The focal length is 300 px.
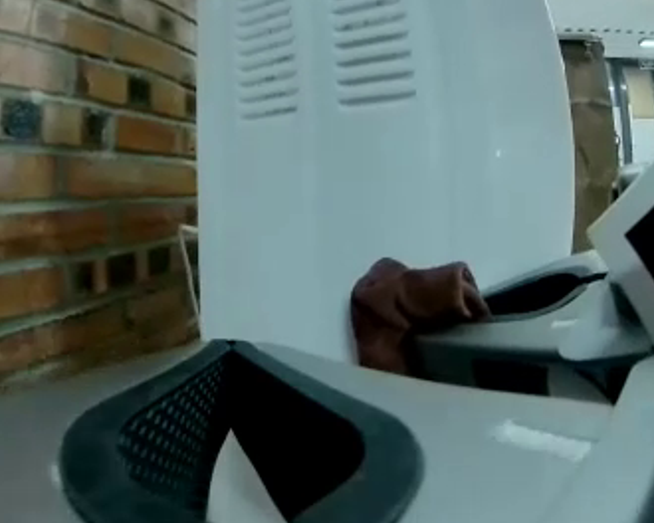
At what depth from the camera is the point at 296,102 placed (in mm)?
199

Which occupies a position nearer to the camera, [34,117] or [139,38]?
[34,117]

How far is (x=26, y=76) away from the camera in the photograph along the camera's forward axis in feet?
0.510

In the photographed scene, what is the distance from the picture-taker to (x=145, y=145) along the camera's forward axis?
1.067 feet

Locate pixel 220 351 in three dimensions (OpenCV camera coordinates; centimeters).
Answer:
(-3.5, 3.2, 10.0)

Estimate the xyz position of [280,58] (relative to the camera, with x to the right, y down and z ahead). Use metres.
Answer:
(-0.027, -0.152, 0.193)

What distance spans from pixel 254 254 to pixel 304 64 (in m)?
0.152

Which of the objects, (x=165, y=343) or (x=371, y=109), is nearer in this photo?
(x=371, y=109)

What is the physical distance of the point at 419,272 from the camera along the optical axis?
171mm

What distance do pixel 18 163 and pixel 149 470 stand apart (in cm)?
30.5

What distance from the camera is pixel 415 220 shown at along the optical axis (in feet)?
0.644

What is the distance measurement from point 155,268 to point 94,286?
0.330 feet

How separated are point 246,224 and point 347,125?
108mm

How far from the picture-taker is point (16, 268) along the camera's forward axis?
0.194 m

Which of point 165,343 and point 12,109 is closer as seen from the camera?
point 12,109

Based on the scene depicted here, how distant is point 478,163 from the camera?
0.581 ft

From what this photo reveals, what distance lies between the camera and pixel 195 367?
0.287 feet

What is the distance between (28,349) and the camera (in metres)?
0.215

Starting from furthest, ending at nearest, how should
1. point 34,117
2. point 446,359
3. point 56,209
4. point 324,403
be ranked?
point 56,209 → point 34,117 → point 446,359 → point 324,403

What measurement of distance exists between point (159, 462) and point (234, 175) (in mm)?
205

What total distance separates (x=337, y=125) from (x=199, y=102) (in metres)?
0.128

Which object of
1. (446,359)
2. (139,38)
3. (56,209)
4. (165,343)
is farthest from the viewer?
(165,343)

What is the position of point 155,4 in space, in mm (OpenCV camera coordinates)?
(-222, -368, 279)
